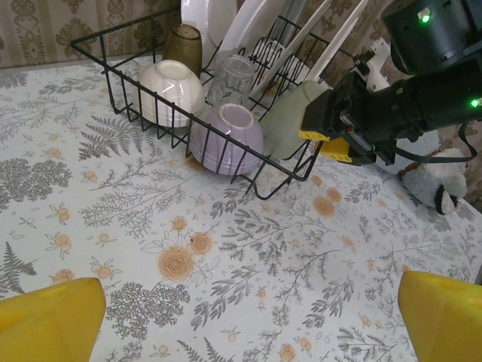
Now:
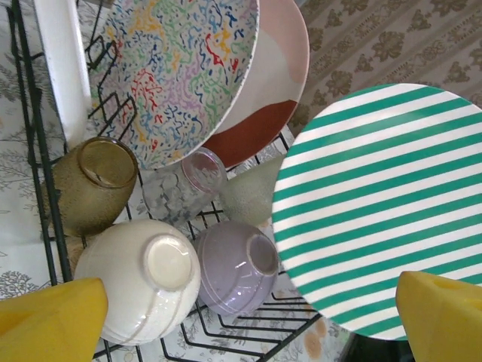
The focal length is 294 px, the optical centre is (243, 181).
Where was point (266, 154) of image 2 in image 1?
hidden
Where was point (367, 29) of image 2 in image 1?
out of view
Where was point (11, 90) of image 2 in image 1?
[96, 149]
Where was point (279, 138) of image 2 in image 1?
hidden
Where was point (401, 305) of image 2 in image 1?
on the gripper
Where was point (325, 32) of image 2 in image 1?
out of view
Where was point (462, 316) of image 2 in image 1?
on the gripper
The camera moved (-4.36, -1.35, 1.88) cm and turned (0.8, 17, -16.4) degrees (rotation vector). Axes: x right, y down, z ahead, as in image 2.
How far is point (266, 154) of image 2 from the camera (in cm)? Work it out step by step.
Same point in image 1: hidden, so can't triangulate
Estimated depth: about 63.7 cm
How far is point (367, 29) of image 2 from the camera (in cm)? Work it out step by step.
Same point in image 1: out of view, so can't triangulate
Estimated depth: about 69.4 cm
